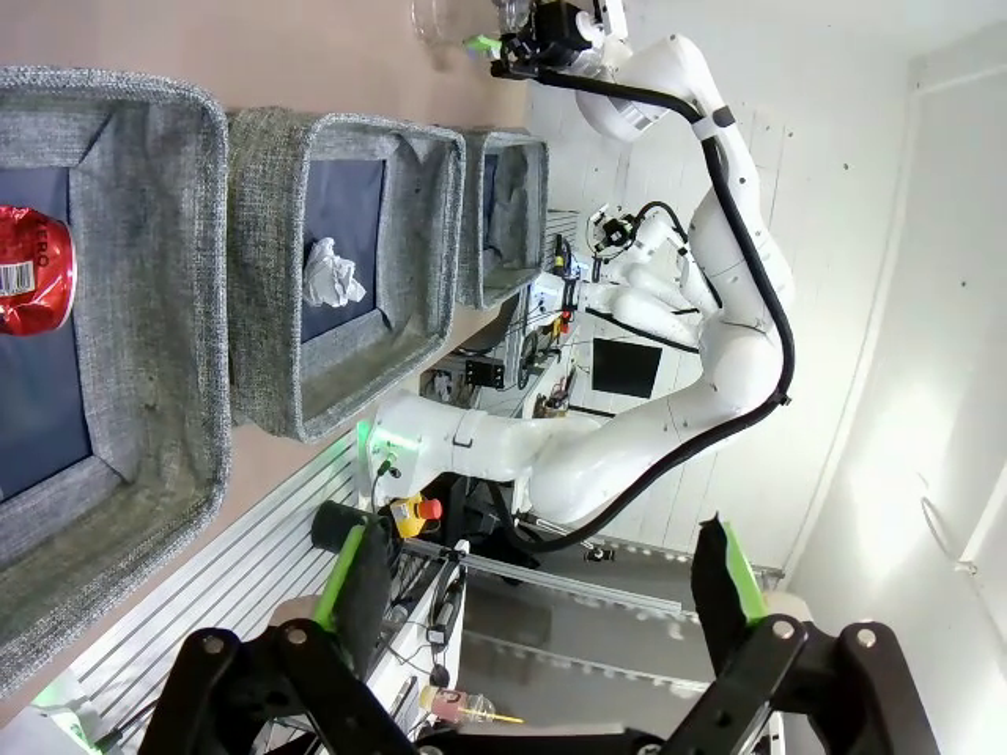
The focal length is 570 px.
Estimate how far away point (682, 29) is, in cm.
279.5
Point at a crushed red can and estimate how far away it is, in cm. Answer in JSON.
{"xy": [36, 243], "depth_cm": 17.5}
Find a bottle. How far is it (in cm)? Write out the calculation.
Pixel: (411, 511)
Endpoints: (395, 523), (440, 504)
Size in pixels = √((440 - 395)² + (523 - 504)²) = 49 px
Real size ≈ 9.4 cm
Distance from the camera = focal length × real size / size in pixels = 570 × 9.4 / 49 = 109.3 cm
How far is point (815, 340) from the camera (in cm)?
323.1
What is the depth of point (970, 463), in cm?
188.9
